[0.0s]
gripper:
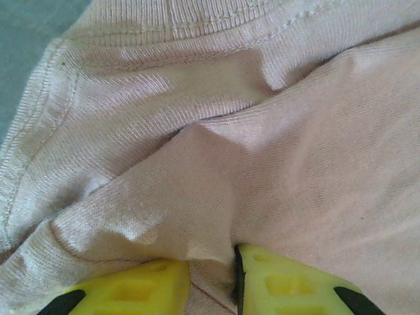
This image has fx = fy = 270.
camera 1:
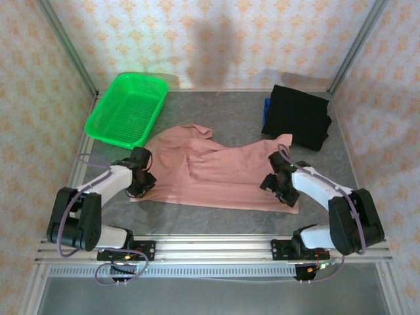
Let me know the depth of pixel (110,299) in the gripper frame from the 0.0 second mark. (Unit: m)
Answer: About 0.063 m.
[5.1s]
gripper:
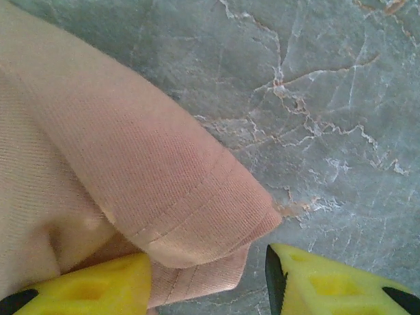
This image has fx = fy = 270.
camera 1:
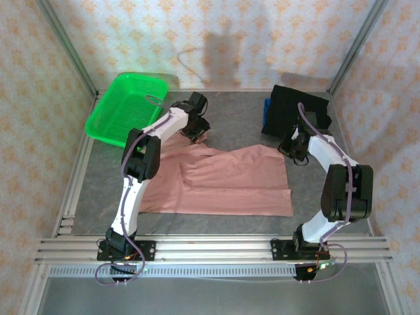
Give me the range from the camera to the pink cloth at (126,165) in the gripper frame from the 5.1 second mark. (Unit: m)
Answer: It's roughly 0.066 m from the lens.
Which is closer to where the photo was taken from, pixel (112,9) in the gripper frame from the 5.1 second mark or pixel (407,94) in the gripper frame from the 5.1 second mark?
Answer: Pixel (112,9) in the gripper frame from the 5.1 second mark is closest.
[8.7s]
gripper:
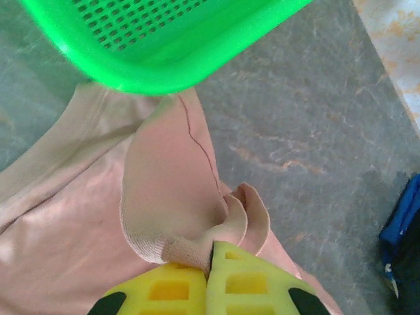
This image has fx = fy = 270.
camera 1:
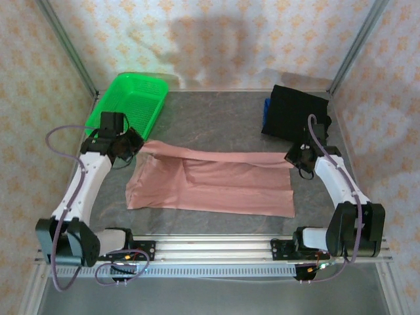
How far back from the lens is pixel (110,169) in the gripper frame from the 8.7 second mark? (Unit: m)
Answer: It's about 0.245 m away.
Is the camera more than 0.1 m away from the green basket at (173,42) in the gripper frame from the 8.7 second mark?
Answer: yes
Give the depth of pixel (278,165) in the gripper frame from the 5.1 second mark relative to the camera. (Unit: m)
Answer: Close to 0.109 m.
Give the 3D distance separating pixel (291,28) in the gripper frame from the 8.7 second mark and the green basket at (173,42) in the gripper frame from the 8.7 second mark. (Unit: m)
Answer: Straight line: 0.185 m.
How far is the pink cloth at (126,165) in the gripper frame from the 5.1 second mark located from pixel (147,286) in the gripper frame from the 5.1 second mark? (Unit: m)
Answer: 0.046 m or so.
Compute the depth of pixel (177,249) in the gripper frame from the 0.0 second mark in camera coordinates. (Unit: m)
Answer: 0.083 m from the camera.
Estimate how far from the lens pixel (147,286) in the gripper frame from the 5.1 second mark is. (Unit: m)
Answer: 0.088 m or so.
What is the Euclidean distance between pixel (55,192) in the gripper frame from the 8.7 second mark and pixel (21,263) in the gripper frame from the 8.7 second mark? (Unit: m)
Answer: Close to 0.062 m.
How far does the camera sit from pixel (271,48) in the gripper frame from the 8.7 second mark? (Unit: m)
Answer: The depth is 0.337 m.
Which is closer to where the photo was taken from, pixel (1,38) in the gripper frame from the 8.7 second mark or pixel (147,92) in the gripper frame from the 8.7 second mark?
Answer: Pixel (147,92) in the gripper frame from the 8.7 second mark is nearer the lens.
